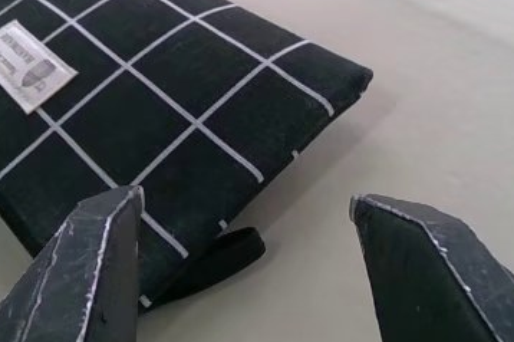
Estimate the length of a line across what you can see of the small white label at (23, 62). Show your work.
True size ≈ 2.4 cm
Edges: (1, 84), (42, 44)
Size in pixels = √((42 - 1)² + (84 - 44)²) = 57 px
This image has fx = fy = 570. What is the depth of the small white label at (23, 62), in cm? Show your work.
Depth = focal length × true size / size in pixels = 570 × 2.4 / 57 = 24.0 cm
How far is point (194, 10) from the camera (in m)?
0.231
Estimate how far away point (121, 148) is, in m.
0.196
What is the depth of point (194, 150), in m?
0.190
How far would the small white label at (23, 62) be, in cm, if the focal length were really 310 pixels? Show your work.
Depth = focal length × true size / size in pixels = 310 × 2.4 / 57 = 13.1 cm
